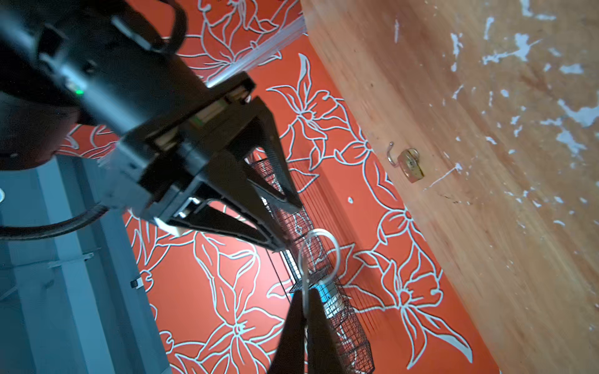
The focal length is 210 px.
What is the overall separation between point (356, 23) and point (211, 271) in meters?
0.788

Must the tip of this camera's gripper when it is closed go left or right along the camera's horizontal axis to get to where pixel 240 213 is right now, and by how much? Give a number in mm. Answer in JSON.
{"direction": "left", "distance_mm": 38}

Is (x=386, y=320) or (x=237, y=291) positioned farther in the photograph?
(x=237, y=291)

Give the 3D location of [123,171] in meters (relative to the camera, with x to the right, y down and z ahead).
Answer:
(-0.084, -0.004, 0.097)

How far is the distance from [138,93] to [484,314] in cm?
66.3

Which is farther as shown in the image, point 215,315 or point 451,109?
point 215,315

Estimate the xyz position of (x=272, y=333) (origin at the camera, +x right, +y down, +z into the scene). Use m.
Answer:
(-0.104, 0.468, 0.680)

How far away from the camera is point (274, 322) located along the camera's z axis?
26.82 inches

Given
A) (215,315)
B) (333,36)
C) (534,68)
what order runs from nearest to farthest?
1. (534,68)
2. (333,36)
3. (215,315)

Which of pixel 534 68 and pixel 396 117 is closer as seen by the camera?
pixel 534 68

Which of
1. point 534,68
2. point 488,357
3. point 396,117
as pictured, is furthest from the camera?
point 488,357

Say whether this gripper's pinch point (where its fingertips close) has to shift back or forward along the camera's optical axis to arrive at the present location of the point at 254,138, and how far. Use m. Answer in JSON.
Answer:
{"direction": "forward", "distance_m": 0.063}

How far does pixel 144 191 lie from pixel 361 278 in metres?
0.667

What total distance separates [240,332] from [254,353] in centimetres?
7.4

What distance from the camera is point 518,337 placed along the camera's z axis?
35.2 cm

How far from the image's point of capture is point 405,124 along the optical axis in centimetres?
35.3

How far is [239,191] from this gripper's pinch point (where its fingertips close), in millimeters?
62

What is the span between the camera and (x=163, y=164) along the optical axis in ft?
0.338

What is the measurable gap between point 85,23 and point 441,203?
463mm

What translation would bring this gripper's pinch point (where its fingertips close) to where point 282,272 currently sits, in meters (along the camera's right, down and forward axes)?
(-0.070, 0.234, 0.594)

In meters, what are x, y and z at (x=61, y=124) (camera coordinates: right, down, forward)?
(-0.159, -0.034, 0.137)

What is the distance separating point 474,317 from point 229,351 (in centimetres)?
73.4

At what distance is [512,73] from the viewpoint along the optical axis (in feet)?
0.492

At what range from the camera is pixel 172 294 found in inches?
29.94

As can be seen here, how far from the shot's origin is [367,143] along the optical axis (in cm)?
68.0

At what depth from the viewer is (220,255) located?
737mm

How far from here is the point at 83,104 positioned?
11.3 centimetres
